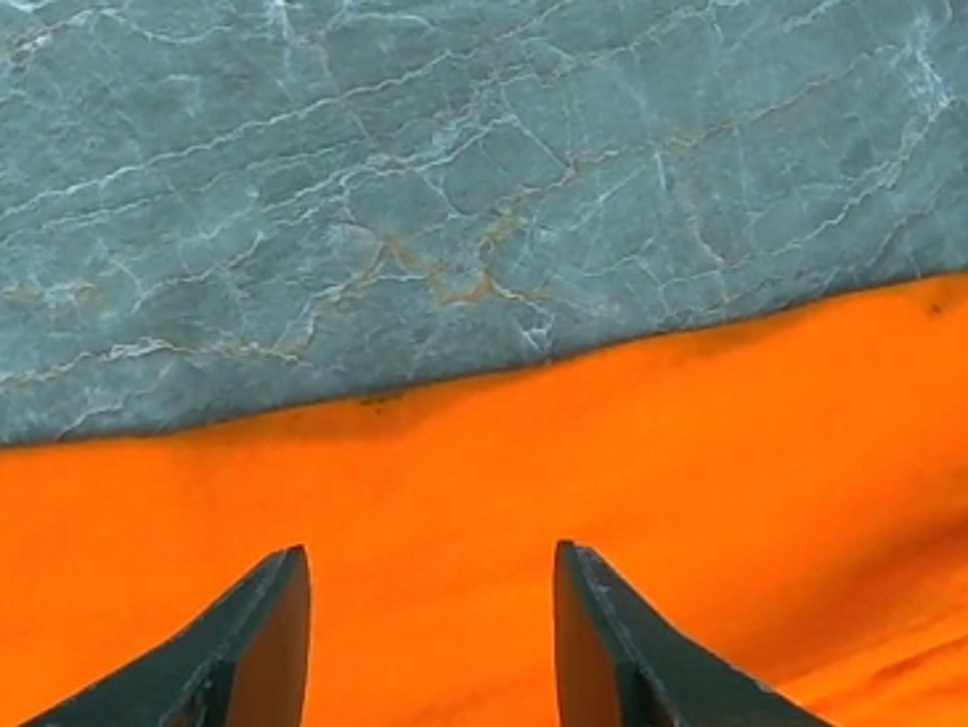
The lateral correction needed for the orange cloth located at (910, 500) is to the right.
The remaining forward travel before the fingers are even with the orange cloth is 9.3 centimetres.
